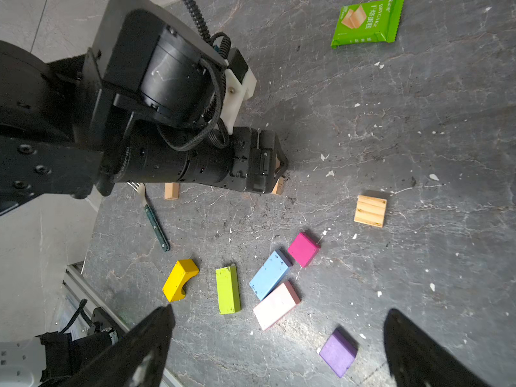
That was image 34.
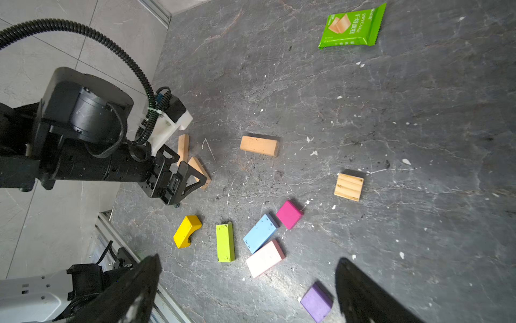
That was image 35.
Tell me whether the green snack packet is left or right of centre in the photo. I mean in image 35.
Right

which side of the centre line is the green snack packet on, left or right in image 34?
Right

